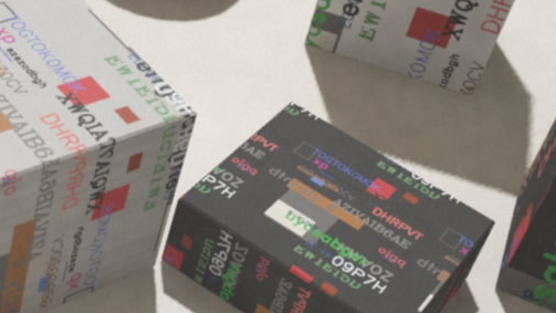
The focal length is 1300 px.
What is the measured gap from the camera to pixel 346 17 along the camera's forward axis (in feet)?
1.737

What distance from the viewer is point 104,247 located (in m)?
0.397

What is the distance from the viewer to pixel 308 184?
1.414 ft

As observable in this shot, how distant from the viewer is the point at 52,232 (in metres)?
0.373

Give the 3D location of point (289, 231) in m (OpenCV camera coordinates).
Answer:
(0.003, 0.024, 0.411)

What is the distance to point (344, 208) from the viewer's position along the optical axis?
426mm

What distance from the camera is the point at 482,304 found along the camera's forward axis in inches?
17.82

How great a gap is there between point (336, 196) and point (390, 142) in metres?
0.083

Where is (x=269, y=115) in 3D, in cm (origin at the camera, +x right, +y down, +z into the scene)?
(-0.3, -1.6, 50.1)

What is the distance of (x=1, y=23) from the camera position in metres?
0.390

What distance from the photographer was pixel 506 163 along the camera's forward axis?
516 mm

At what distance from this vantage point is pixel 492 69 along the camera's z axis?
563 millimetres

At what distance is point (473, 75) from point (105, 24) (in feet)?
0.620

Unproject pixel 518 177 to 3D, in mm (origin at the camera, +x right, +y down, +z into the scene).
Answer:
(93, 8, 511)
